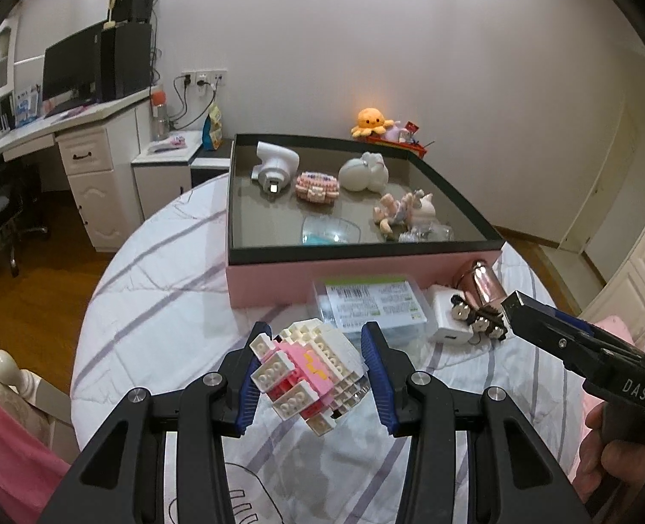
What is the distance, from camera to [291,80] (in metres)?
1.085

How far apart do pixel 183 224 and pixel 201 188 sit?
3.14 inches

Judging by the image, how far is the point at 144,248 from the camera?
212 mm

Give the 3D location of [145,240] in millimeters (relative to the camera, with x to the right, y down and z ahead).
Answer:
(-177, -21, 221)

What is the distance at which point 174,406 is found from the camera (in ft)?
0.209

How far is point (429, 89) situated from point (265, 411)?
5.229 feet

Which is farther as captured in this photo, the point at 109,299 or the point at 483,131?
the point at 483,131

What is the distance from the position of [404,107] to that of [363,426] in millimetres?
1517

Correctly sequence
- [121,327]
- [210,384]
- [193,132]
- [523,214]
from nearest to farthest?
[210,384] < [121,327] < [193,132] < [523,214]

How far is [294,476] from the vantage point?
0.371 ft

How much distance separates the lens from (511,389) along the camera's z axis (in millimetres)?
174

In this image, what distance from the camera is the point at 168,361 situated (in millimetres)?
146

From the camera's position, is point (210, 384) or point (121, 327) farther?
point (121, 327)

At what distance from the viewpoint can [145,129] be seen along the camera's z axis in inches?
37.12

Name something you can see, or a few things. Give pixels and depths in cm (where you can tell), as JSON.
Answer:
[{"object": "pink-and-white brick model", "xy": [309, 375], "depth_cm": 8.3}, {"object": "white figurine", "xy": [363, 173], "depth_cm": 32.8}, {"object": "striped bedspread", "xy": [158, 305], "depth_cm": 17.5}, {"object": "white charger", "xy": [448, 320], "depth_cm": 20.0}, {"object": "clear labelled case", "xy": [369, 307]}, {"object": "small doll", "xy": [401, 209], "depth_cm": 28.7}]

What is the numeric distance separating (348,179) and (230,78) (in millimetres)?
1179

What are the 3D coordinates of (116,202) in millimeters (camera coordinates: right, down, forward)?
(-893, -259, 866)

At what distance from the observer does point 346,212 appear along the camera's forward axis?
31.1 cm
